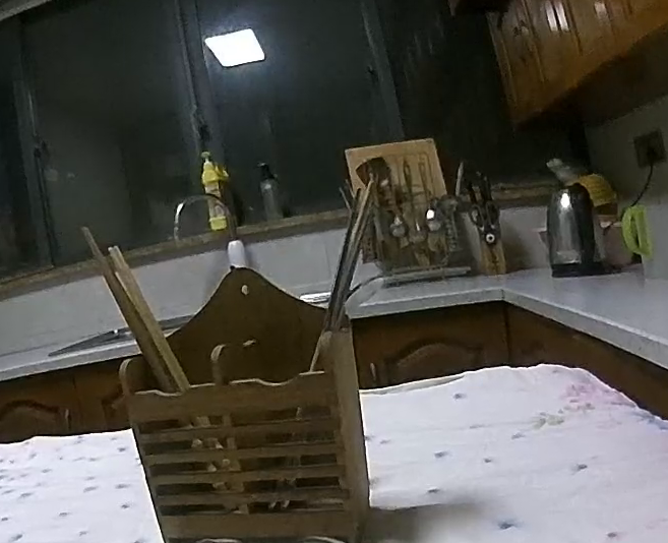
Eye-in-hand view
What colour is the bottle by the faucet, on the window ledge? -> Yellow
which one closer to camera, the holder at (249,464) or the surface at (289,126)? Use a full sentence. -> From the camera's viewpoint, the closer of the holder at (249,464) and the surface at (289,126) is the holder at (249,464).
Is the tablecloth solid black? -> No, the tablecloth is white with small coloured marks.
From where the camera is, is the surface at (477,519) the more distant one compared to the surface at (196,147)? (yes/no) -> no
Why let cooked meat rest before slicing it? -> Resting helps the meat keep more of its juices when it is cut.
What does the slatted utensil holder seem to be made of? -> Brown wood
